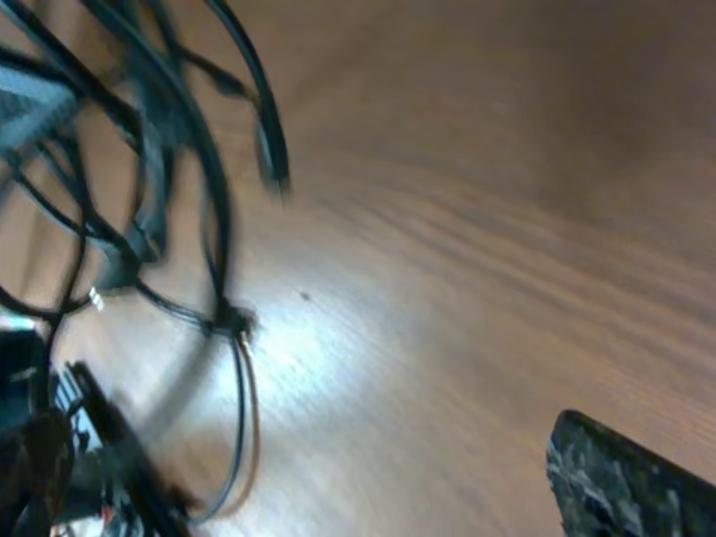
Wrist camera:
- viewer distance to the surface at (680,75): 21.1 cm
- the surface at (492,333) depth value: 25.2 cm
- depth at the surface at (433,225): 28.2 cm
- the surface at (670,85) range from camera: 21.3 cm
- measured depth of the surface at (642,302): 21.2 cm
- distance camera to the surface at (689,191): 20.5 cm
